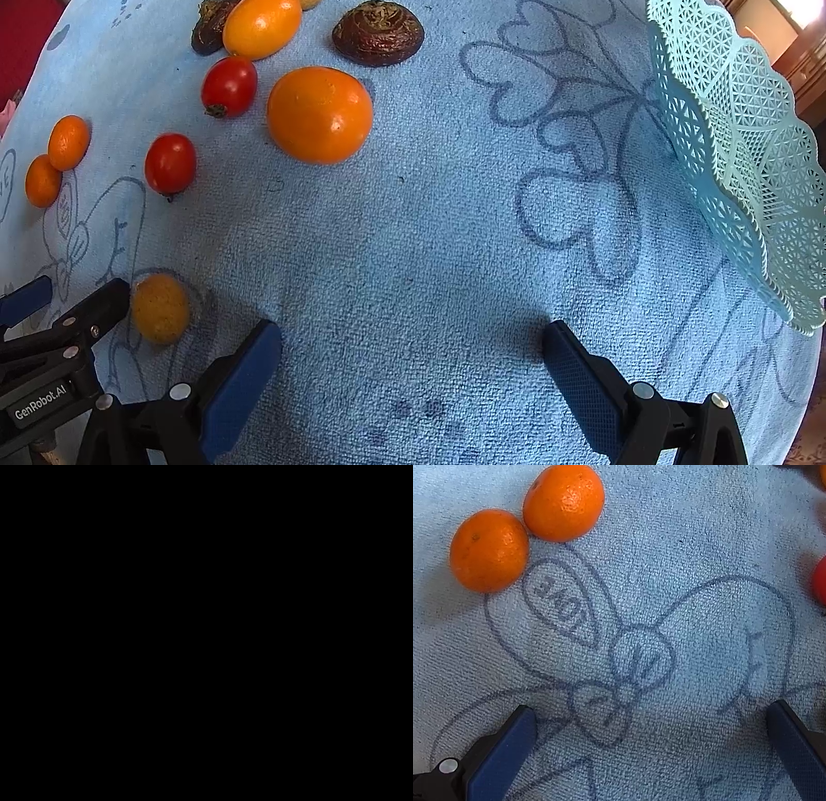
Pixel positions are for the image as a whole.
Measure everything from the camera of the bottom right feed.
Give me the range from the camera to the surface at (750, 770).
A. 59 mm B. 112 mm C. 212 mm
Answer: B. 112 mm
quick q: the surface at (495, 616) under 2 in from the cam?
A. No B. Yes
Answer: A. No
